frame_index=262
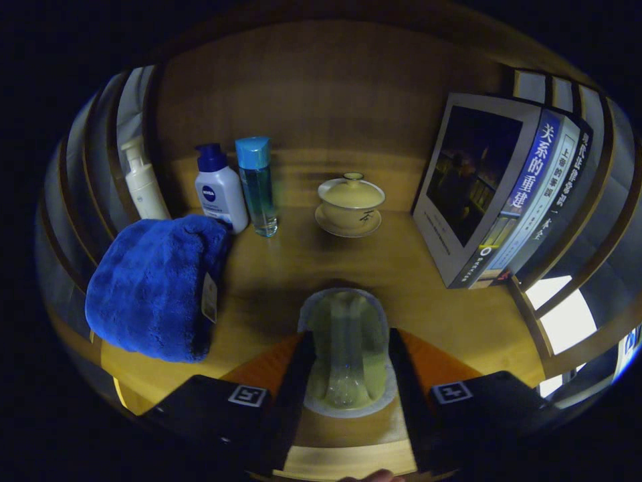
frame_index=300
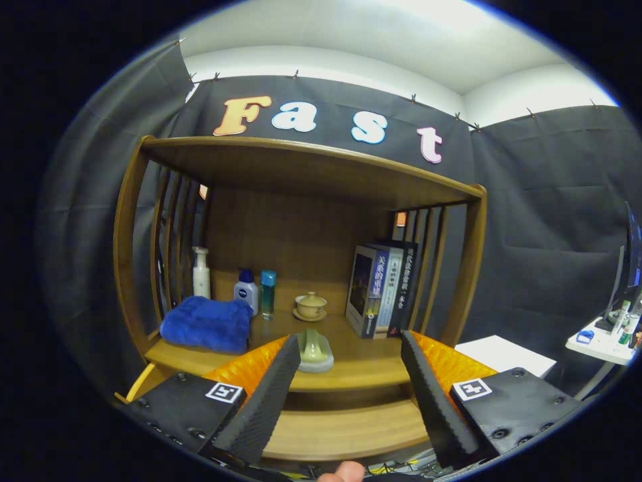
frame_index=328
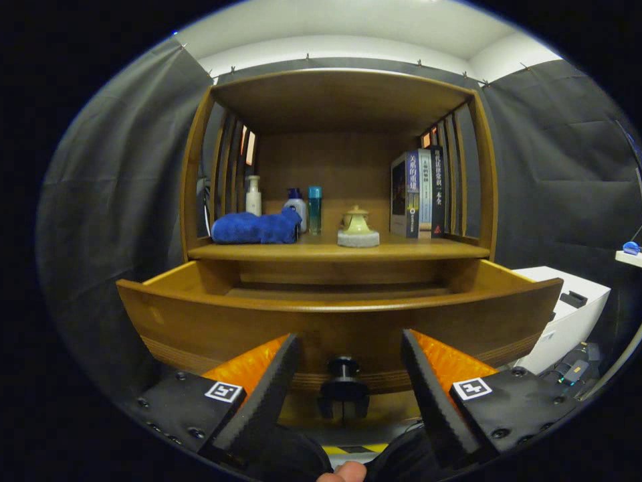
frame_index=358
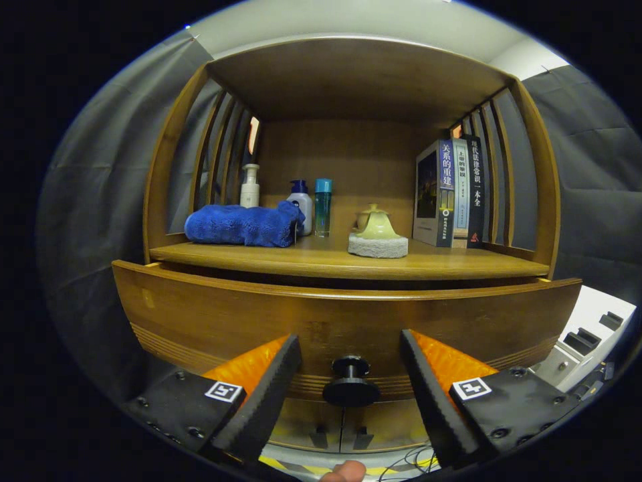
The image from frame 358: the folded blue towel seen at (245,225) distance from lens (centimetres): 29.2
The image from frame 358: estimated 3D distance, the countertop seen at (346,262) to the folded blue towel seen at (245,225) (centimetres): 16.3
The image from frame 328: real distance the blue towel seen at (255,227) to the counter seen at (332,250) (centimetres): 15.8
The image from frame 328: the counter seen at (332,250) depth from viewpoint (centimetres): 35.0
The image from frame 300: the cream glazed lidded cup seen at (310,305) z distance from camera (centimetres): 52.0
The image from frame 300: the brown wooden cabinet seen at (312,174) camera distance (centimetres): 37.0
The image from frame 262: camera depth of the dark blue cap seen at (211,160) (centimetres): 21.3
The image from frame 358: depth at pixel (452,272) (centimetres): 18.1
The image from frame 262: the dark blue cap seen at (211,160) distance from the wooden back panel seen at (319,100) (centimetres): 15.5
